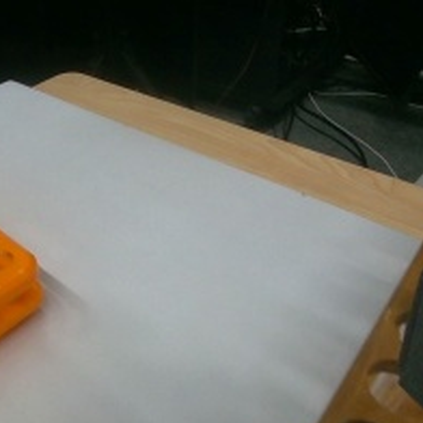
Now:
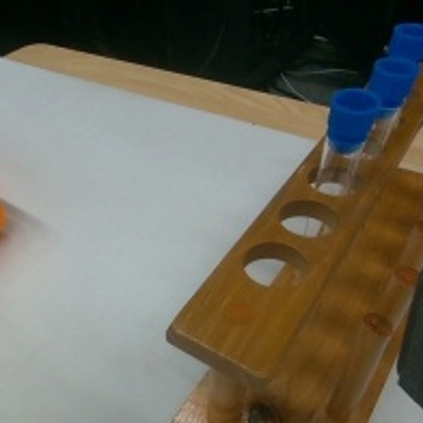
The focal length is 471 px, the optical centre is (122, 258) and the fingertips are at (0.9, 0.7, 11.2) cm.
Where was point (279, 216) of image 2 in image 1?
[367, 377]
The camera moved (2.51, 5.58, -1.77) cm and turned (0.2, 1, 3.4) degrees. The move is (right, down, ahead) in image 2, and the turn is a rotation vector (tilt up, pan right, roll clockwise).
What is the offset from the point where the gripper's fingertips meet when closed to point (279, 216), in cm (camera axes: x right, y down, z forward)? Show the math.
Match in image 1: (367, 377)
Lens distortion: small
Corrected for the turn = (367, 377) rotated by (-0.2, -1, -3.4) degrees = (363, 363)
Parallax in y = 363 - 216 = 147 px
Pixels from centre = 363 - 258 = 105 px
Depth = (focal length * move down - pixels from centre * move ahead) / parallax = (471 * 5.58 - 105 * (-1.77)) / 147 = (2628.18 - (-185.85)) / 147 = 2814.03 / 147 = 19.1 cm
Right of the camera = (x - centre x) * depth / focal length = (279 - 122) * 19.1 / 471 = 6.4 cm
Down from the camera = (y - centre y) * depth / focal length = (216 - 258) * 19.1 / 471 = -1.7 cm
Offset = (right, down, depth) - fingertips = (6.4, -1.7, 19.1) - (0.9, 0.7, 11.2) = (5.5, -2.4, 7.9) cm
Is that point where the fingertips would close? no
